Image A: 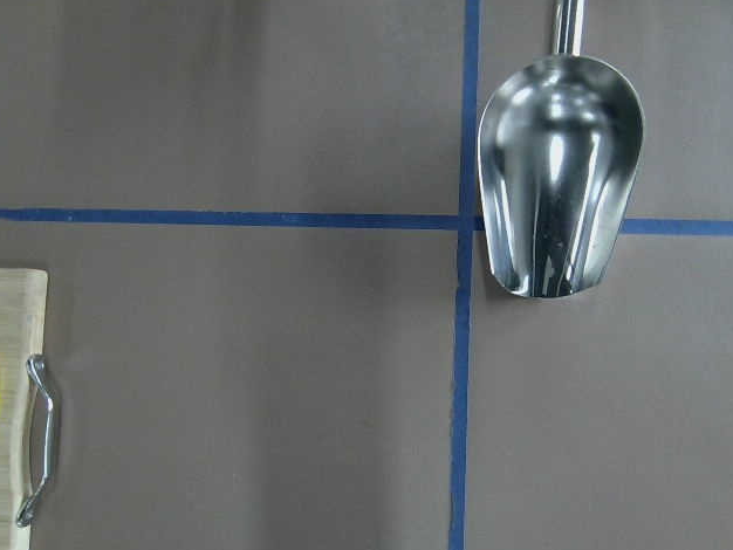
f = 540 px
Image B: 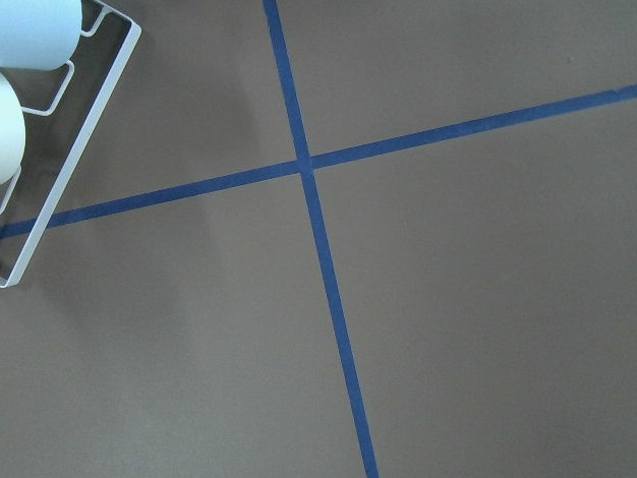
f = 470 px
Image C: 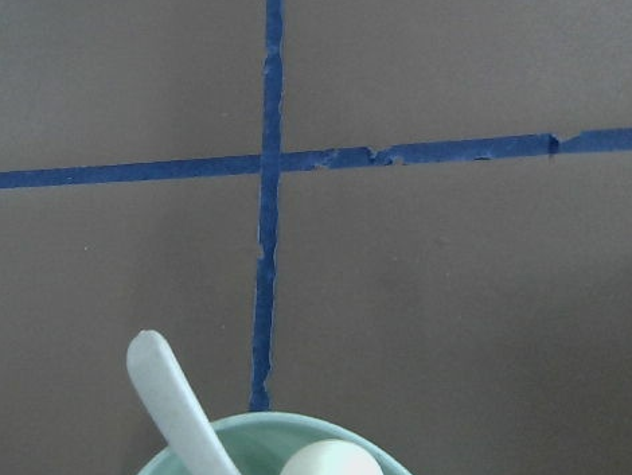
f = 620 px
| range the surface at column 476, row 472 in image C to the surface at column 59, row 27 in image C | 0.32 metres |
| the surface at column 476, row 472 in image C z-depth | 0.25 metres |
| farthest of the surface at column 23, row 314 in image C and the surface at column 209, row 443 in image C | the surface at column 23, row 314 in image C |
